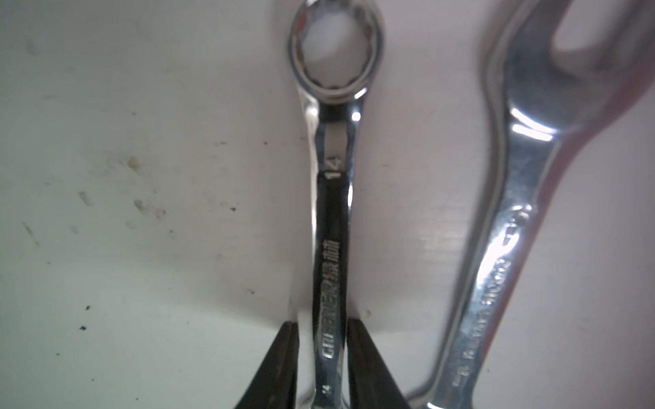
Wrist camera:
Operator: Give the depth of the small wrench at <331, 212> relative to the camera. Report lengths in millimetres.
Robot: 70 mm
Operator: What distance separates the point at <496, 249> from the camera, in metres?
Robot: 0.070 m
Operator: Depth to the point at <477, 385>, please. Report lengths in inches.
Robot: 3.8 in
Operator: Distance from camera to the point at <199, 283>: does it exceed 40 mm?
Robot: Yes
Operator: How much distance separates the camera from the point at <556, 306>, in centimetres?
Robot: 7.8 cm
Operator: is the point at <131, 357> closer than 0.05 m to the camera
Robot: No
